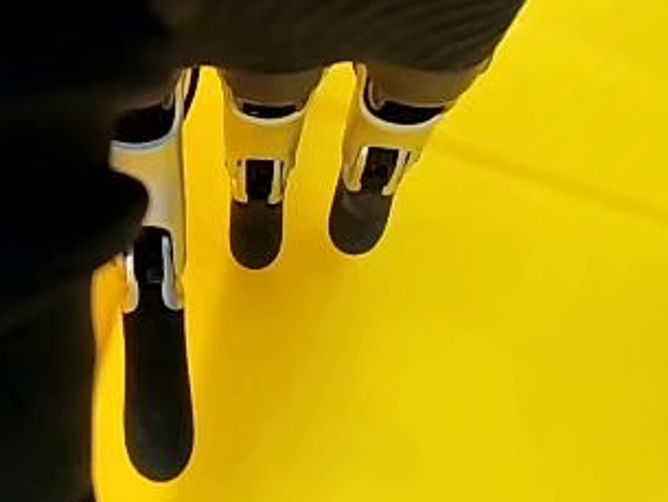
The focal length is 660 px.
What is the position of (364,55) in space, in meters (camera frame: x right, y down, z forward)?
(0.004, -0.026, 0.093)

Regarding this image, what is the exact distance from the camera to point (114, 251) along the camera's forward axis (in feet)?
0.20

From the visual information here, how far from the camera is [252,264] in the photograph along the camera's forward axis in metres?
0.18

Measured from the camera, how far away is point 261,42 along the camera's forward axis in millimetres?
84

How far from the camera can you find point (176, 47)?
0.240 ft

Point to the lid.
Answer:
[583,402]

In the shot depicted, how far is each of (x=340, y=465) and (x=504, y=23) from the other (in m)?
0.14

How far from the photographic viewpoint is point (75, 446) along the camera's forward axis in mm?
62

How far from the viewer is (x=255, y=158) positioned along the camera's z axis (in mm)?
145

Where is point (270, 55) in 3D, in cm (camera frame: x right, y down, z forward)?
(-0.9, -2.5, 8.8)

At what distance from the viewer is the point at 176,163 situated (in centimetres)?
12.8

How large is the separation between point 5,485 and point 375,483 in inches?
6.05

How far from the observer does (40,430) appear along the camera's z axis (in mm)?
58

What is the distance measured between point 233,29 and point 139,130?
0.04 metres
